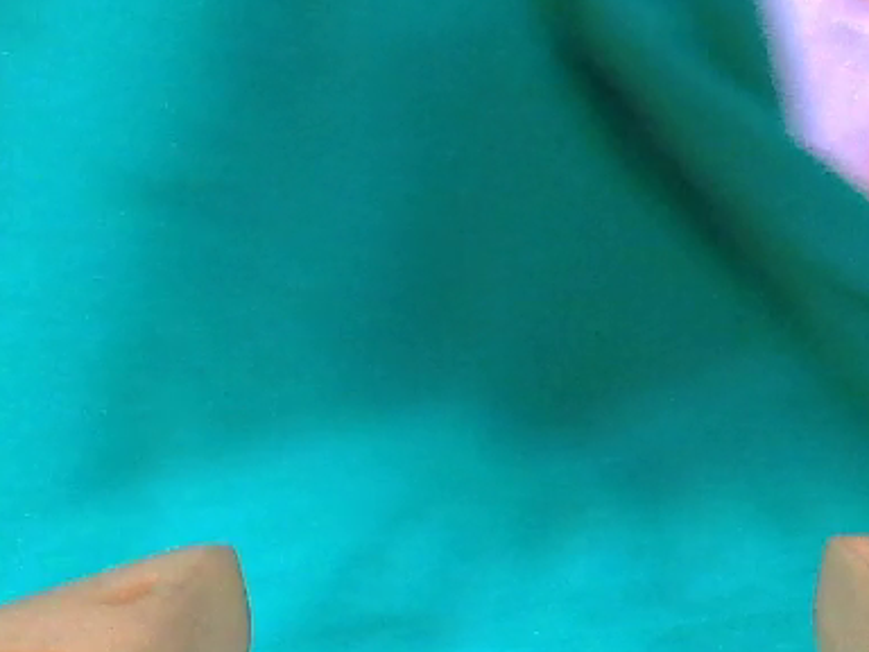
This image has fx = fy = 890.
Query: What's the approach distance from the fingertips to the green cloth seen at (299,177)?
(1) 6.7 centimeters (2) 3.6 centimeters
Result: (1)
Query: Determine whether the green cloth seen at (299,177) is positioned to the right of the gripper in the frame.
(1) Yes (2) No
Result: (2)
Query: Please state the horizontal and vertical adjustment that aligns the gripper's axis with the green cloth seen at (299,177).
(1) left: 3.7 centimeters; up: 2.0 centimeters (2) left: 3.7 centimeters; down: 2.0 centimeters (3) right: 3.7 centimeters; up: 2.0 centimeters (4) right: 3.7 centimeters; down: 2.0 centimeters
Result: (1)
